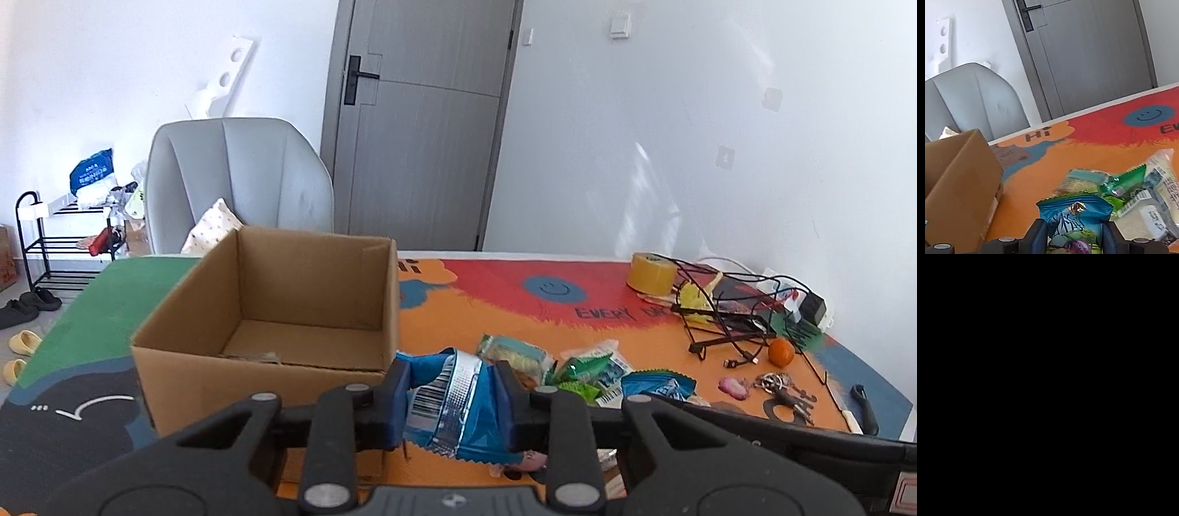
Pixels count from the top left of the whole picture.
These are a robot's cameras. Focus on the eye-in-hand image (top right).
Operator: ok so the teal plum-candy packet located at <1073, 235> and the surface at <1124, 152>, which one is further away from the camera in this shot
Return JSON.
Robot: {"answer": "surface at <1124, 152>"}
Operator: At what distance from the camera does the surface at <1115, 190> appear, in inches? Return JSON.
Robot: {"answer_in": 11.3}
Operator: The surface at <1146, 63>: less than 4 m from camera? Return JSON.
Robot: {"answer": true}
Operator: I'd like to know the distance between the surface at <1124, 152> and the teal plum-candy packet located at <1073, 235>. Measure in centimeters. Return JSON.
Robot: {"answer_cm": 31.5}
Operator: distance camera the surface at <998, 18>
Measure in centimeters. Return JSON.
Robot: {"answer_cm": 186.8}
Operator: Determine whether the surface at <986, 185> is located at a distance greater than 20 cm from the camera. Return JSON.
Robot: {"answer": true}
